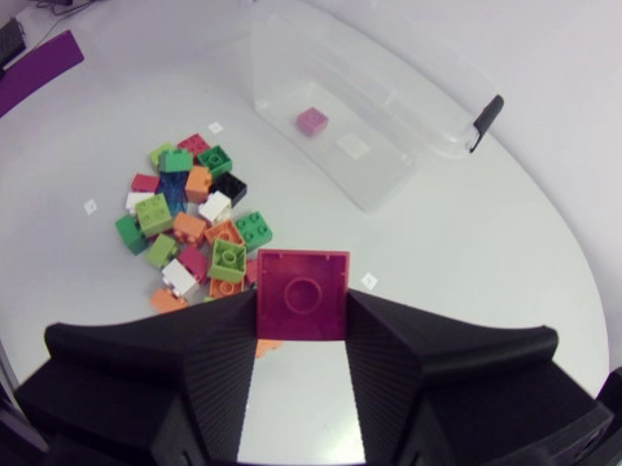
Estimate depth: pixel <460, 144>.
It's 19.8 cm away.
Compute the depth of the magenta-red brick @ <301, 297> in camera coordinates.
10.3 cm from the camera.
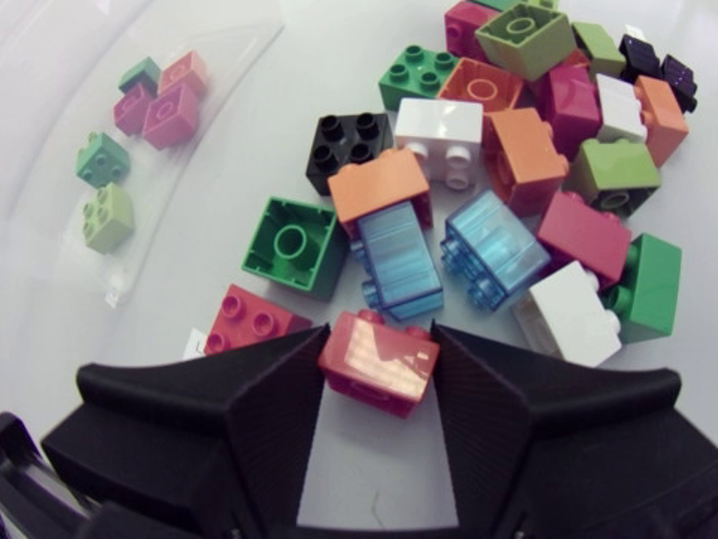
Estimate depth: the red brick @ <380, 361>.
It's 9.2 cm away.
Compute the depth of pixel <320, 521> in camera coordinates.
11.3 cm from the camera.
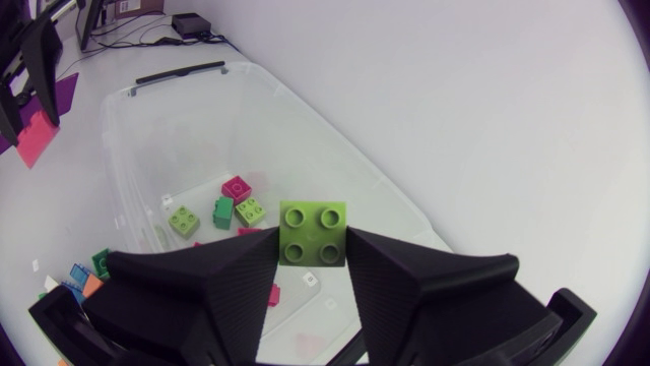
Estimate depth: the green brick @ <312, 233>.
It's 9.9 cm away.
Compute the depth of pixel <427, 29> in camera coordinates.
31.3 cm from the camera.
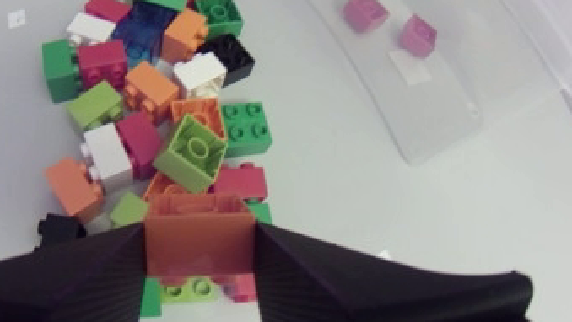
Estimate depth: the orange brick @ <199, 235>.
It's 10.1 cm away.
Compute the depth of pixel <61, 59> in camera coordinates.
21.2 cm from the camera.
